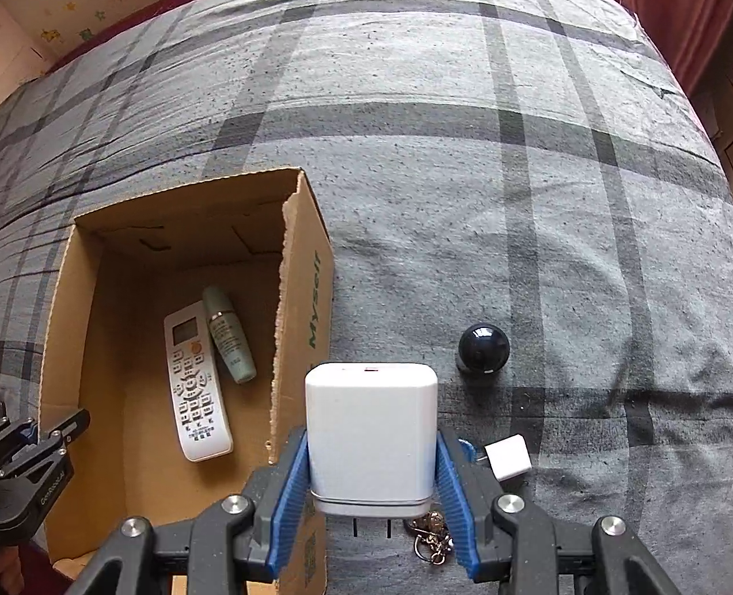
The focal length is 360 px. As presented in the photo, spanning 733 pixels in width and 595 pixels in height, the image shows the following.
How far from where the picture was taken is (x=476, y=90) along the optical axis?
359mm

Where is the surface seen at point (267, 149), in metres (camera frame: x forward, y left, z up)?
(0.361, 0.109, 0.167)

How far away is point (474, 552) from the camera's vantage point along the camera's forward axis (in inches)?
2.28

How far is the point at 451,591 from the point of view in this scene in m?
0.206

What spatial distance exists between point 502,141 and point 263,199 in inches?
10.04

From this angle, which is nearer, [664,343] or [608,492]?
[608,492]

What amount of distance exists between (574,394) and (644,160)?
0.311 m

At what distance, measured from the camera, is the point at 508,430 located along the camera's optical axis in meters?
0.250

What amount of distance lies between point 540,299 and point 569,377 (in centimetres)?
7.1

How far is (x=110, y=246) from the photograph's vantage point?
0.266 m

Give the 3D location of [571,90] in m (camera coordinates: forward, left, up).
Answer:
(0.353, -0.263, 0.285)

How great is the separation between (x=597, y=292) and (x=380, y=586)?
0.314m

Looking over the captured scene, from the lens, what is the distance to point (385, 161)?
1.108 feet

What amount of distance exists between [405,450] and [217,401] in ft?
0.687

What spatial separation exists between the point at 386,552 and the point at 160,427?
9.11 inches

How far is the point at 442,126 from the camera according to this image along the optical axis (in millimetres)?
344

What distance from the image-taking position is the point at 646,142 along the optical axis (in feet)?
1.038

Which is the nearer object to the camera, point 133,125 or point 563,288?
point 563,288

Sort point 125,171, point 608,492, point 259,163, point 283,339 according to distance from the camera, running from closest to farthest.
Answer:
point 283,339, point 608,492, point 259,163, point 125,171

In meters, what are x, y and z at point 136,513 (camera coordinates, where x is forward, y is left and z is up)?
(0.250, 0.235, -0.206)

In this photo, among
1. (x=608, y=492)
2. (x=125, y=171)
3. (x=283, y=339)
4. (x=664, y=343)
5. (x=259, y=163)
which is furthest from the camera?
(x=125, y=171)

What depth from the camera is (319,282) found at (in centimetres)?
25.2

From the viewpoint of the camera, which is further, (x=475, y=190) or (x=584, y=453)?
(x=475, y=190)
